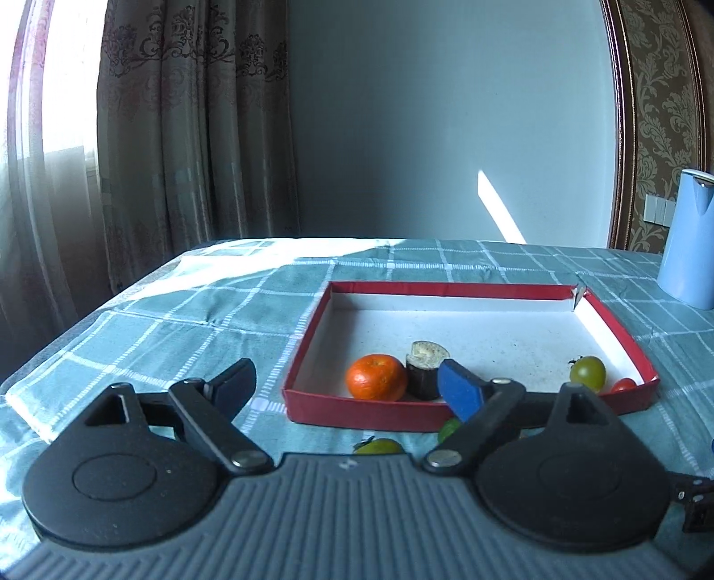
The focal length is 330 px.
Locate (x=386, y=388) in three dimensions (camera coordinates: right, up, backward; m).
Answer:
(0.027, -0.074, -0.224)

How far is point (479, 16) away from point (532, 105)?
380 millimetres

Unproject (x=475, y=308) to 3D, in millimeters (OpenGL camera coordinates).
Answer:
(147, -30, -364)

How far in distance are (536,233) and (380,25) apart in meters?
0.956

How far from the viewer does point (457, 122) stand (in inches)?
39.60

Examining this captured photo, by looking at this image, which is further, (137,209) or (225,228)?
(225,228)

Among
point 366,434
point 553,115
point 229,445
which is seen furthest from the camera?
point 553,115

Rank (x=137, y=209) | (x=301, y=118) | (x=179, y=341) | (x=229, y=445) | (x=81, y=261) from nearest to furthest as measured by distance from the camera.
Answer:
(x=229, y=445)
(x=179, y=341)
(x=81, y=261)
(x=137, y=209)
(x=301, y=118)

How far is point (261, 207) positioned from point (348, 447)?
1.125 m

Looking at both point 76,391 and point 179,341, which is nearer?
point 76,391

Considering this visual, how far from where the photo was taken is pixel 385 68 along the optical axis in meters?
1.028

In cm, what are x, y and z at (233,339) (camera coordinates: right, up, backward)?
(-12.1, -6.0, -33.4)

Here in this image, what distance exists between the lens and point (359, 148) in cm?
117.9

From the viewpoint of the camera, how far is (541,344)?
0.982ft

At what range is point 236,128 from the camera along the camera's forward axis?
36.57 inches

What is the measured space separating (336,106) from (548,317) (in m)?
1.114

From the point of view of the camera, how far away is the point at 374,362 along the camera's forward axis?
9.43 inches

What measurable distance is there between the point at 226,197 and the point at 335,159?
468mm

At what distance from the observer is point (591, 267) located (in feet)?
1.618

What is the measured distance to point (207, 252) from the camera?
0.629 meters

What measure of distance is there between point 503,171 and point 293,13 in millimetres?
1069

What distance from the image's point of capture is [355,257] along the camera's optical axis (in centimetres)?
55.6

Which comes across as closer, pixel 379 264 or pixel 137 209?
pixel 379 264
